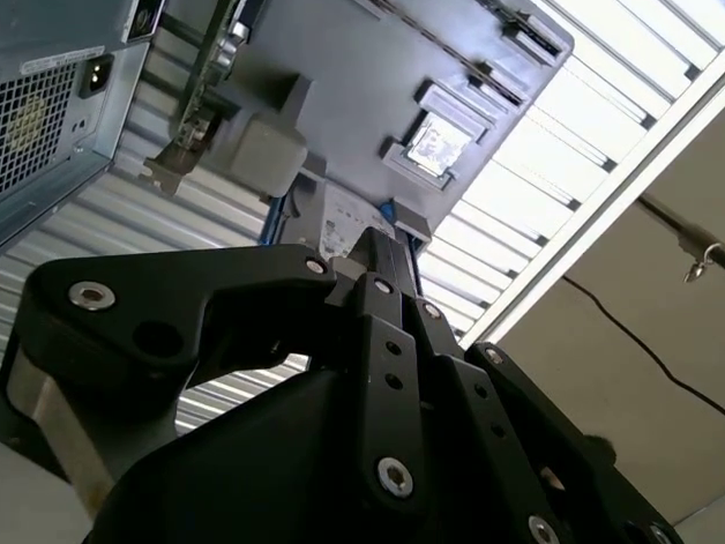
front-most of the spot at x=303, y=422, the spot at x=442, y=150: the spot at x=303, y=422
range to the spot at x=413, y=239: 13.8 inches
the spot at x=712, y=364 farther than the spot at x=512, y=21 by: 51.4 inches
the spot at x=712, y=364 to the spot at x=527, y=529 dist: 77.5 inches
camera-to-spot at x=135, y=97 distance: 12.7 inches
